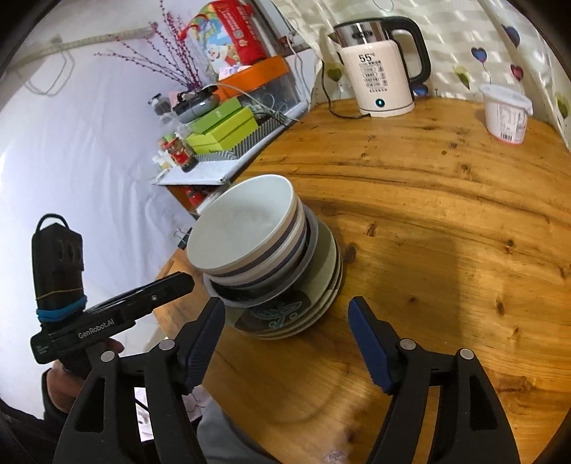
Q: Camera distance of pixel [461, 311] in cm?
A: Close to 14.1 centimetres.
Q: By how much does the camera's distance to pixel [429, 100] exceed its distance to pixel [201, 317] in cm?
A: Approximately 29.2 centimetres.
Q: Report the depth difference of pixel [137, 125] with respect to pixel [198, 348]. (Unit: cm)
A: I'd say 74.3 centimetres.
